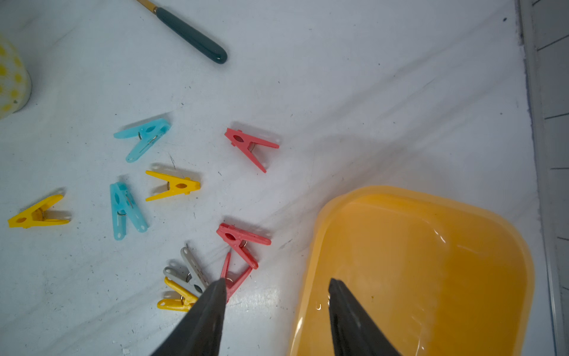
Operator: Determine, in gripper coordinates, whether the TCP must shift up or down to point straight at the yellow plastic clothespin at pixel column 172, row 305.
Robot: Down.
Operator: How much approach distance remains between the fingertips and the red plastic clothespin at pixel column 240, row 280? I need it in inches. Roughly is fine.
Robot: Approximately 3 in.
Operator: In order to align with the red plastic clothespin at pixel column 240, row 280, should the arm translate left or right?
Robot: Left.
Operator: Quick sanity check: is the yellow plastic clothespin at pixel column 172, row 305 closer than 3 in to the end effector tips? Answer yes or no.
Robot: no
